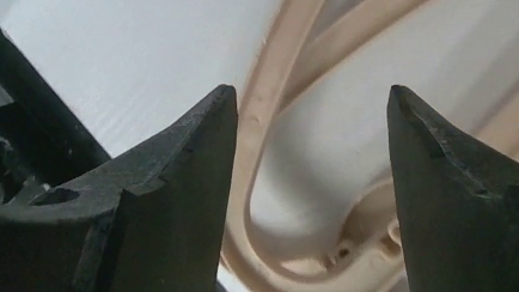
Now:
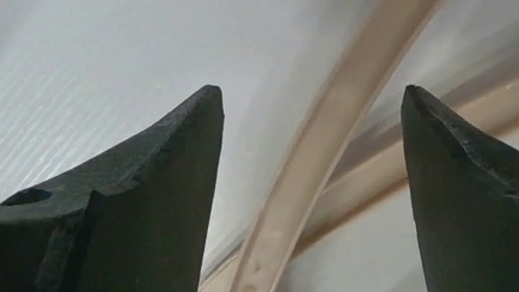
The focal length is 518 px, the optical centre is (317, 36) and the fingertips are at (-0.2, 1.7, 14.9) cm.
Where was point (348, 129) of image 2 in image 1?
out of view
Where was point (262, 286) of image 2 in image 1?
[261, 120]
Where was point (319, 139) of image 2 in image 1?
out of view
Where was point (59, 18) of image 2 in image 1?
out of view
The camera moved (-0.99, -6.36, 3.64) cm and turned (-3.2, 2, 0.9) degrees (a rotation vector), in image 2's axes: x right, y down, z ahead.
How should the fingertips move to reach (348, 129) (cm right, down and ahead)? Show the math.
In image 1: out of view, so can't triangulate
Depth by eye ≈ 15.6 cm
Right of the camera = (x − centre x) × depth ÷ focal length = (348 − 317) × 15.6 ÷ 518 = 0.9 cm
Down from the camera = (y − centre y) × depth ÷ focal length = (129 − 36) × 15.6 ÷ 518 = 2.8 cm
From the fingertips = (right, down, depth) − fingertips = (0.9, 2.8, 15.6) − (-0.2, 1.7, 14.9) = (1.1, 1.1, 0.7) cm
Between the fingers? maybe
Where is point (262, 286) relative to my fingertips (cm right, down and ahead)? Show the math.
In image 1: (261, 120)
Lens distortion: small
Corrected for the turn = (261, 120) rotated by (3.2, -2, -0.9) degrees = (244, 92)
Disparity in y = 92 − 286 = -194 px
Pixels from centre = 92 − 36 = 56 px
Depth = (focal length × move down − pixels from centre × move ahead) ÷ disparity = (518 × (-6.36) − 56 × 3.64) ÷ (-194) = (-3294.48 − 203.84) ÷ (-194) = -3498.32 ÷ (-194) = 18.0 cm
Right of the camera = (x − centre x) × depth ÷ focal length = (262 − 317) × 18.0 ÷ 518 = -1.9 cm
Down from the camera = (y − centre y) × depth ÷ focal length = (286 − 36) × 18.0 ÷ 518 = 8.7 cm
From the fingertips = (right, down, depth) − fingertips = (-1.9, 8.7, 18.0) − (-0.2, 1.7, 14.9) = (-1.7, 7.0, 3.1) cm
Between the fingers? no
